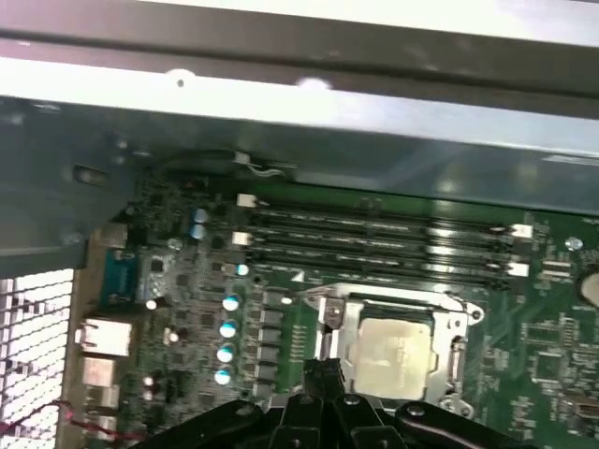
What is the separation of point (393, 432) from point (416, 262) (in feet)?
0.429

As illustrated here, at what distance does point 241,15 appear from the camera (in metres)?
0.063

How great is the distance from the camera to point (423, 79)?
6.3 centimetres

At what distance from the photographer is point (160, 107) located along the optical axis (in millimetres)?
64

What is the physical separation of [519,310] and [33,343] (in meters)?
0.245

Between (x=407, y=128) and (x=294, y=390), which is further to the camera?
(x=294, y=390)

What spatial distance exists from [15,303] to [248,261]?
10.2cm

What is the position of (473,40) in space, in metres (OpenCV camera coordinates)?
(0.030, -0.032, 0.062)

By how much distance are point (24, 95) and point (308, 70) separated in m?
0.050

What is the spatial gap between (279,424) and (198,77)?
0.277 feet

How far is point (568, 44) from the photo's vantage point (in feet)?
0.202

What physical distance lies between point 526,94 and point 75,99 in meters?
0.078

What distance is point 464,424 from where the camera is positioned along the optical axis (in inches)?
3.93

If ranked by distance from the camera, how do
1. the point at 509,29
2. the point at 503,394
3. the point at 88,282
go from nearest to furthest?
the point at 509,29 → the point at 88,282 → the point at 503,394

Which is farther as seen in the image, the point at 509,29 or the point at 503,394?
the point at 503,394

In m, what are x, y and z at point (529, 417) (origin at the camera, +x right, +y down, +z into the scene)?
(0.133, 0.108, 0.210)

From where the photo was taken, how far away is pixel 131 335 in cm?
18.7

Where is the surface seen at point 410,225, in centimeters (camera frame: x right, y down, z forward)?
(6.4, -0.1, 21.0)

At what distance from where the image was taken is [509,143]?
6.4cm

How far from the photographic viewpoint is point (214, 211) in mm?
213

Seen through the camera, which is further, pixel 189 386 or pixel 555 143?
pixel 189 386

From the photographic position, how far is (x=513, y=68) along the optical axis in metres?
0.062

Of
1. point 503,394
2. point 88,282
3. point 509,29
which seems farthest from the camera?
point 503,394
